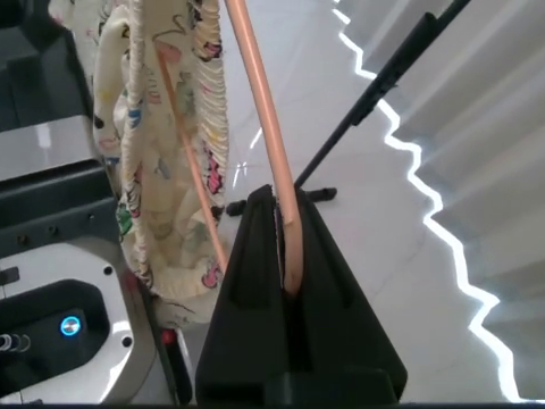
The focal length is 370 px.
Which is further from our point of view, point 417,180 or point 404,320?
point 417,180

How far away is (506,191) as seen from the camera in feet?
3.88

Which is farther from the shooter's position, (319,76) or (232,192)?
(319,76)

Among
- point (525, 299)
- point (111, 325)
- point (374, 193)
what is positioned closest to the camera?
point (111, 325)

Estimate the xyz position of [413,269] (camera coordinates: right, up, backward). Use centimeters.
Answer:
(48.8, -22.7, -132.6)

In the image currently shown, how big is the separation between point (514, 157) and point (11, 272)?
50.84 inches

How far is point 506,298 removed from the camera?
1.25 meters

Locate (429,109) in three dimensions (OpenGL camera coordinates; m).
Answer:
(0.562, 0.342, -1.372)

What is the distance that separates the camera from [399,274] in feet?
4.27

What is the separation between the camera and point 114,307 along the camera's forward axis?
28.4cm

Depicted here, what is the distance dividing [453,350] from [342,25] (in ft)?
4.57

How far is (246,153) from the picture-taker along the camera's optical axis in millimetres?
1341

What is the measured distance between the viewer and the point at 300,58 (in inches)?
61.92

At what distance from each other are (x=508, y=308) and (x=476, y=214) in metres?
0.32

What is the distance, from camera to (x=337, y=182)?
140.0 cm

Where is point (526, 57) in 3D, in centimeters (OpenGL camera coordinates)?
(71.3, 41.5, -109.0)

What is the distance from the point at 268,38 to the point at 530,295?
4.377 feet

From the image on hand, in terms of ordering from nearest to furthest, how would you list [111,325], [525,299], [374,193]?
[111,325] < [525,299] < [374,193]

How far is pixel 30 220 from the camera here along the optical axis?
312 millimetres

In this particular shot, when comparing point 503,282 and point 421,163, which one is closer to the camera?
point 503,282

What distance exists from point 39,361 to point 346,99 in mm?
1476

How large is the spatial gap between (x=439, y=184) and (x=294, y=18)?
37.21 inches

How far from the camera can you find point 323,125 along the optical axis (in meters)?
1.47
